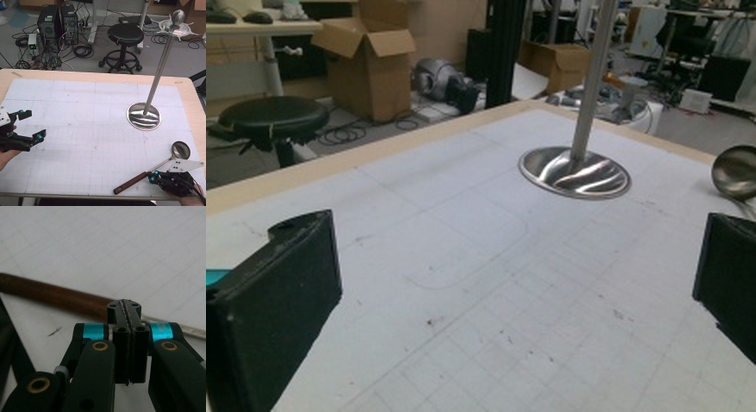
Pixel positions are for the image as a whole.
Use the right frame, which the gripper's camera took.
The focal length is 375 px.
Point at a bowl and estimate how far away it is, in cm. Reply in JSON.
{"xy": [741, 170], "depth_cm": 47.8}
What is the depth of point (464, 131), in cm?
61.1
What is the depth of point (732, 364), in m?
0.263
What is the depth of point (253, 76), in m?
1.755
